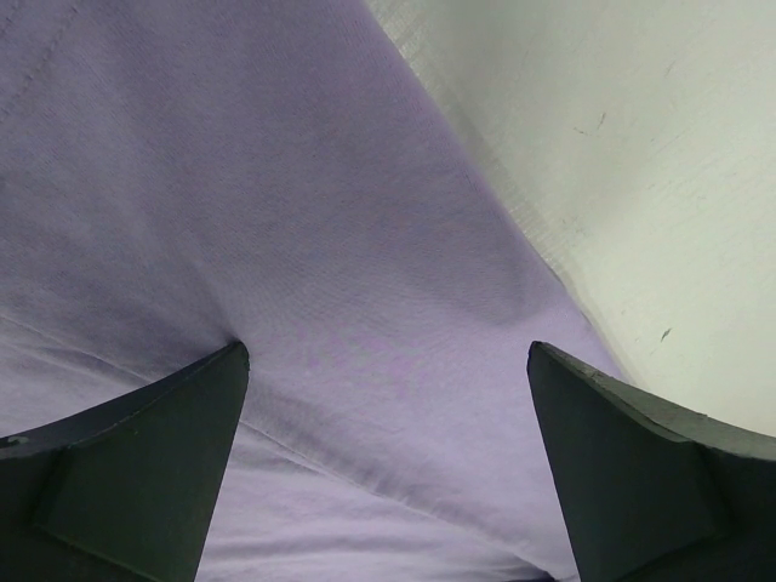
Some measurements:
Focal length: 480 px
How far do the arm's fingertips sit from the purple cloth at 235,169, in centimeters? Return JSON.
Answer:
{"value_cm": 7.0}
